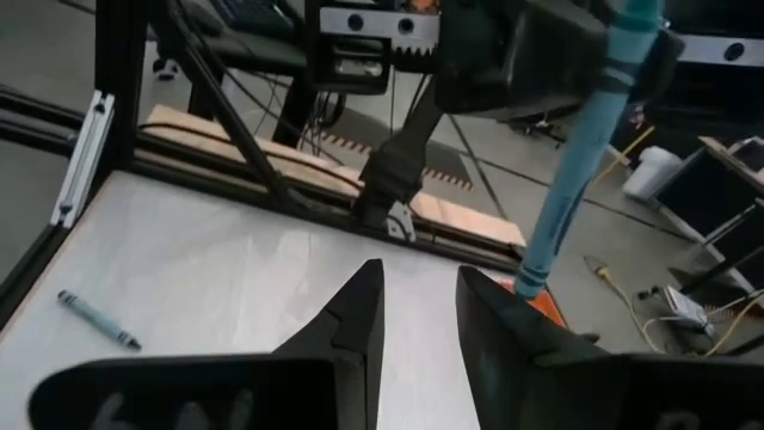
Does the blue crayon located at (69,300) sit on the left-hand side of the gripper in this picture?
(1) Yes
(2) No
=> 1
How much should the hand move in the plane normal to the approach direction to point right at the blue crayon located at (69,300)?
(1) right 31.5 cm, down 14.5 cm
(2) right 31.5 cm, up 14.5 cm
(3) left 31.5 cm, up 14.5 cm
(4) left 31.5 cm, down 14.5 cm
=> 4
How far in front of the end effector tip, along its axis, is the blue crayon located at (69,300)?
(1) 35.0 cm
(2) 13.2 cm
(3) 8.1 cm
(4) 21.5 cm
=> 4
